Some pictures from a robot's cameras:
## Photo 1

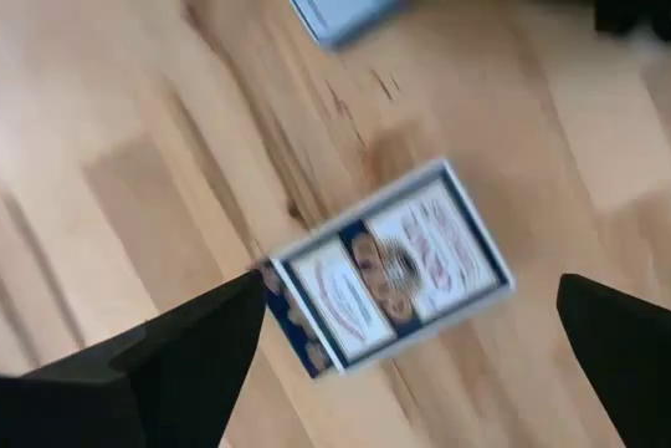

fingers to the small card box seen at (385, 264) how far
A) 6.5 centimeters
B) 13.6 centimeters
A
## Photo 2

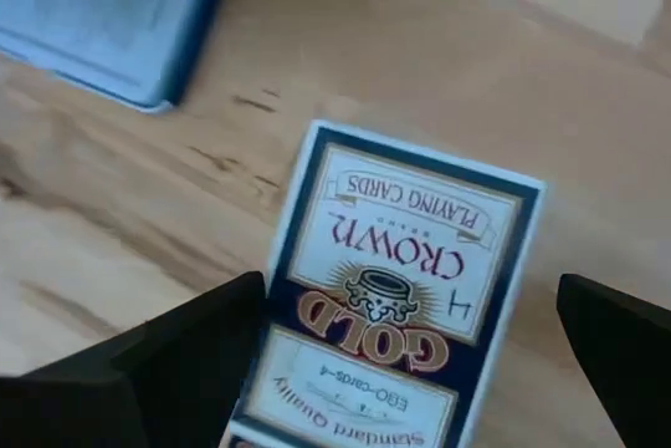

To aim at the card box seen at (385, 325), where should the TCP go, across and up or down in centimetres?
left 0.8 centimeters / down 0.0 centimeters
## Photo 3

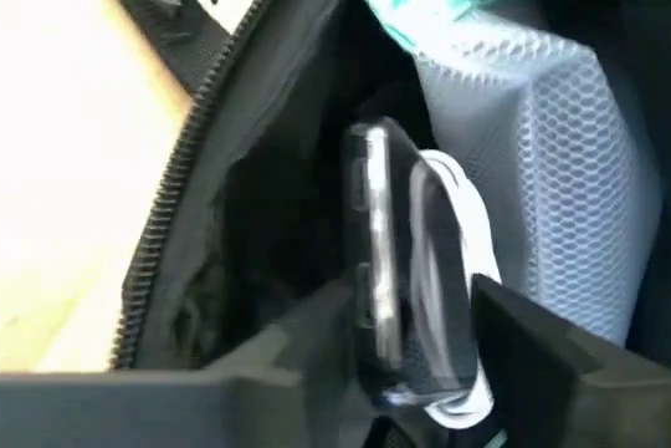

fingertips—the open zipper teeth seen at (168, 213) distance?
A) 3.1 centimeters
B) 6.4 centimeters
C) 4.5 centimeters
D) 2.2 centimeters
B
